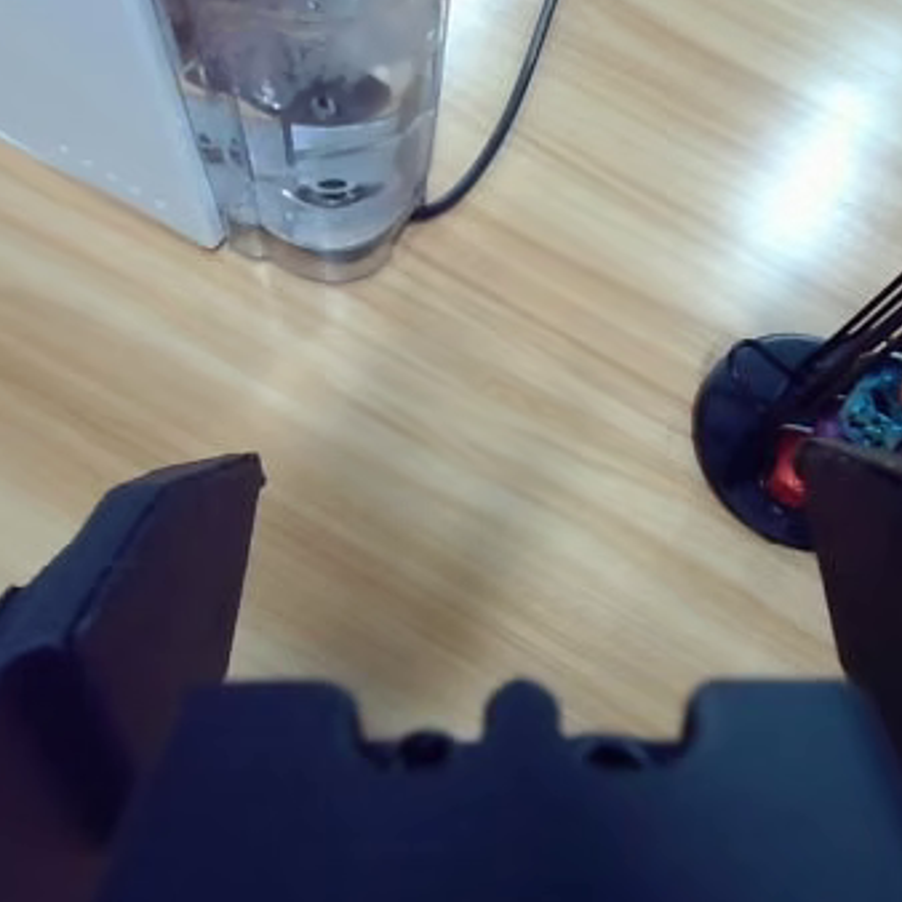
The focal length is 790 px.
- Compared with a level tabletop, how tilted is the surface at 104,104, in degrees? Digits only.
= 88
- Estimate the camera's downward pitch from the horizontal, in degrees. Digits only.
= 69
